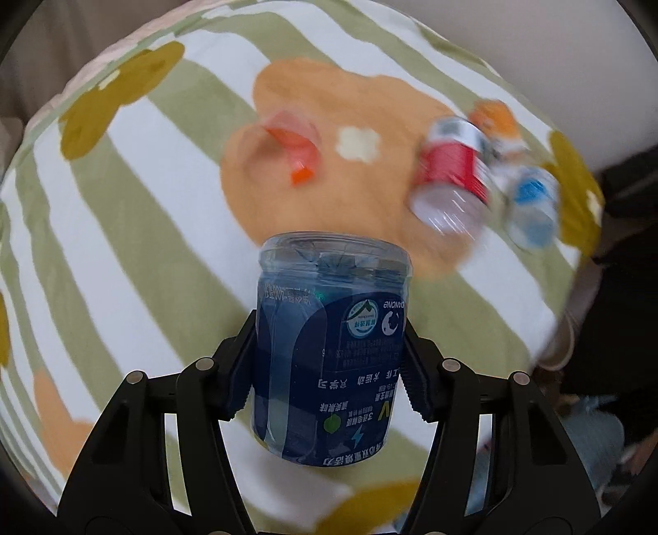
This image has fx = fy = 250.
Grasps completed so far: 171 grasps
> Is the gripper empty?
No, it is holding a clear container with a dark blue label.
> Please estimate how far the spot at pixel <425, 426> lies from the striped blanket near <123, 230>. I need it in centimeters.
33.0
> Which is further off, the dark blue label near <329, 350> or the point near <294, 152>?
point near <294, 152>
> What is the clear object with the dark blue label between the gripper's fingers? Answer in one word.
Container
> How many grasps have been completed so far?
So far, 171 grasps have been completed.
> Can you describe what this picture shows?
A black two-fingered gripper holds a clear container with a dark blue label above a striped, flower-patterned cloth with a few other small items on it.
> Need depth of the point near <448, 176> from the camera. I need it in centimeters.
15.5
